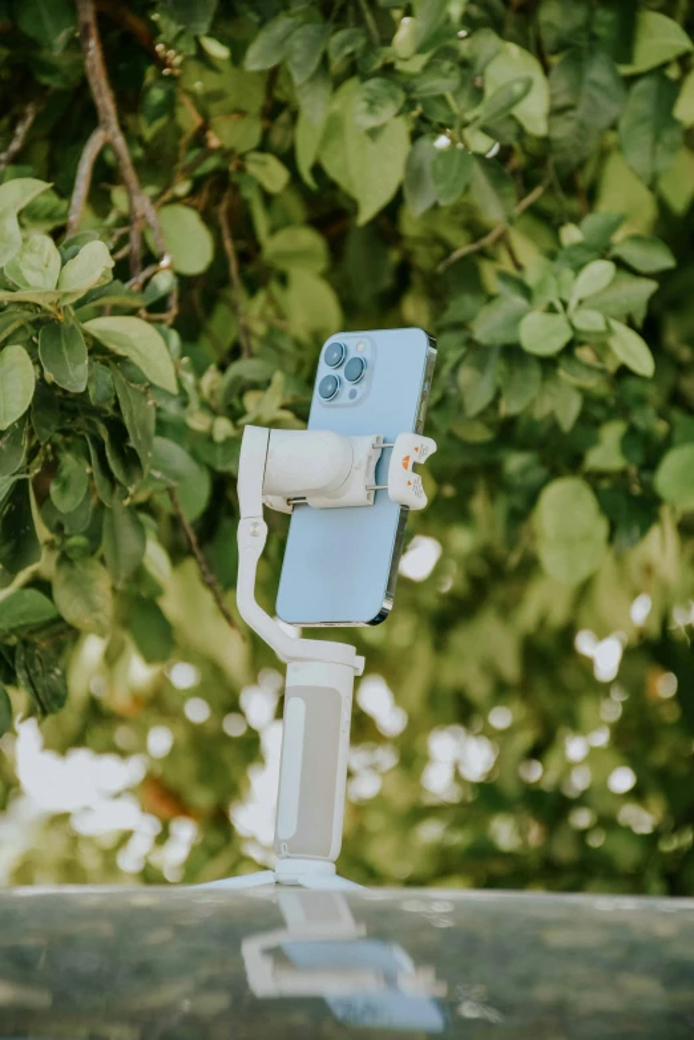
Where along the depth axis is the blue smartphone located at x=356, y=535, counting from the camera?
120 centimeters
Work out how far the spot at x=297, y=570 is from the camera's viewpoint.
123 centimeters
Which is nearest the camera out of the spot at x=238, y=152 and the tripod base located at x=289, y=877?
The tripod base located at x=289, y=877
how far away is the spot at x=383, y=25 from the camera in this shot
151 centimeters
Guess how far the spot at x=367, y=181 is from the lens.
149 centimeters
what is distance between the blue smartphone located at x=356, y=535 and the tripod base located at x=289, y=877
18 centimeters
